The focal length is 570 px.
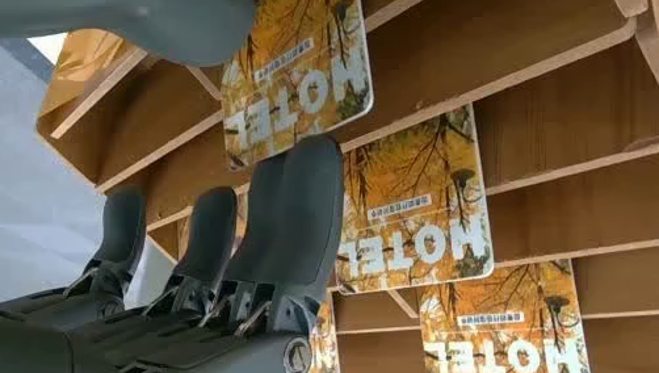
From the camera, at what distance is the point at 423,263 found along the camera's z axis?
196mm

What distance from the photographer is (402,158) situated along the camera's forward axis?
0.21m

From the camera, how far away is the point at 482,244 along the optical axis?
183 millimetres

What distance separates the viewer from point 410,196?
0.665 feet

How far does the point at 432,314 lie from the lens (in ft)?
0.76
